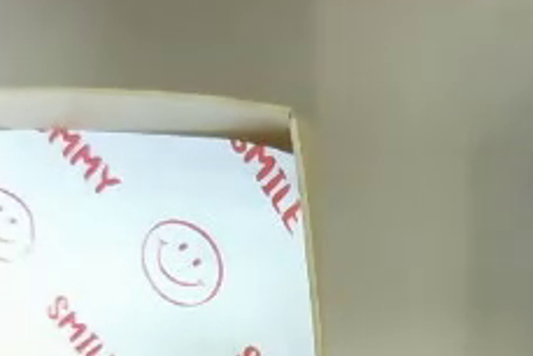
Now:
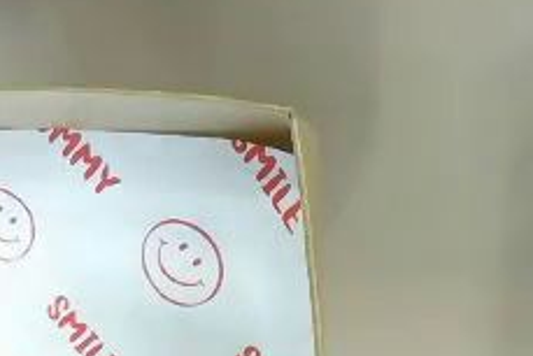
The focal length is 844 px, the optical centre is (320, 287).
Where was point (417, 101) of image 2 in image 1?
[374, 88]
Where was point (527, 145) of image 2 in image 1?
[487, 132]
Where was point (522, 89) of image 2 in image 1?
[480, 75]
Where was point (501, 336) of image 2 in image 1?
[469, 330]
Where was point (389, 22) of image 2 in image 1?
[343, 9]
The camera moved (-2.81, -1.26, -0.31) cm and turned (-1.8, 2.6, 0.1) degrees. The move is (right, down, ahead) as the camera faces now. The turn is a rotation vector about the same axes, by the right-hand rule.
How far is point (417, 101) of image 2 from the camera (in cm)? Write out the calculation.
Same point in image 1: (374, 88)
Lens distortion: small
Without the rotation = (374, 88) rotated by (1.8, -2.6, -0.1) degrees = (336, 60)
Parallax in x = 336 - 417 = -81 px
Pixels from centre = 336 - 320 = 16 px
Depth = (focal length · move right - pixels from centre · move ahead) / parallax = (844 · (-2.81) - 16 · (-0.31)) / (-81) = (-2371.64 - (-4.96)) / (-81) = -2366.68 / (-81) = 29.2 cm
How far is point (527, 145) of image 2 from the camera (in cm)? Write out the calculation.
Same point in image 1: (487, 132)
Lens distortion: too large to triangulate
Depth ≈ 28.9 cm
